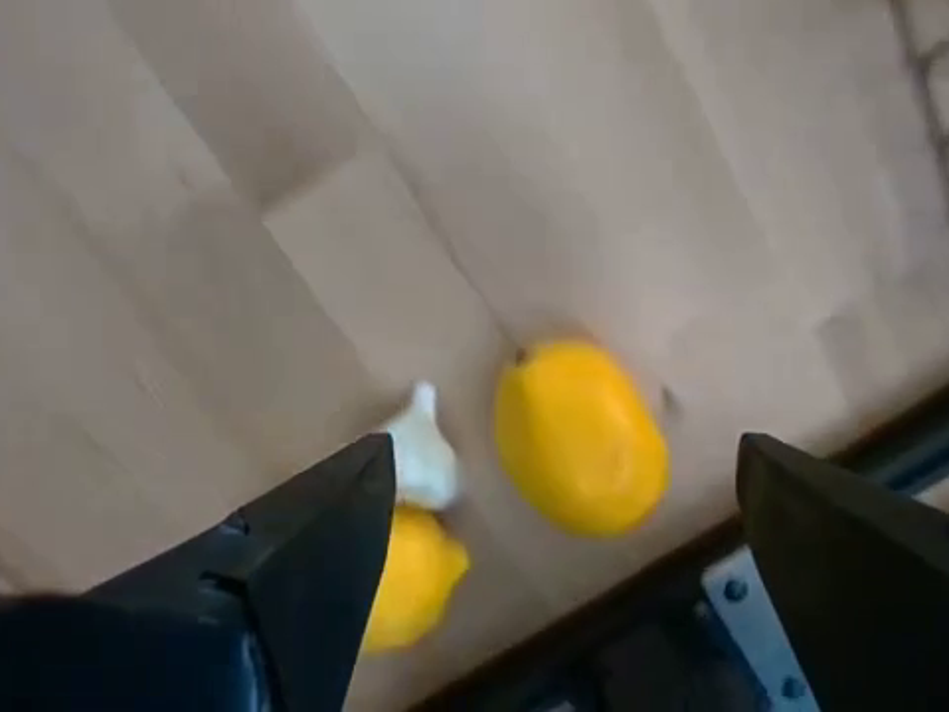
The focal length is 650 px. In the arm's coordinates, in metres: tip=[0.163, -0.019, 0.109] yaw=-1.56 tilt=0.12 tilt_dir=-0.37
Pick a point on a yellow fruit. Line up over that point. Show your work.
Yellow fruit: at (576, 436)
Going straight down, the gripper lands at: (530, 327)
Error right in the picture ≈ 0.012 m
Error up in the picture ≈ -0.025 m
Picture right, in the arm's axes = (cos(yaw), sin(yaw)) = (cos(-1.56), sin(-1.56)) = (0.011, -1.000)
Picture up, in the arm's axes = (-sin(yaw), cos(yaw)) = (1.000, 0.011)
Move = error right * picture right + error up * picture up = 0.012 * (0.011, -1.000) + (-0.025) * (1.000, 0.011) = (-0.025, -0.012) m
Target = tip + move = (0.163, -0.019) + (-0.025, -0.012) = (0.138, -0.031) m
Length of the move = sqrt((-0.025)^2 + (-0.012)^2) = 0.028 m
Lined up before moving (within 0.02 m)? 0.028 >= 0.02, so no
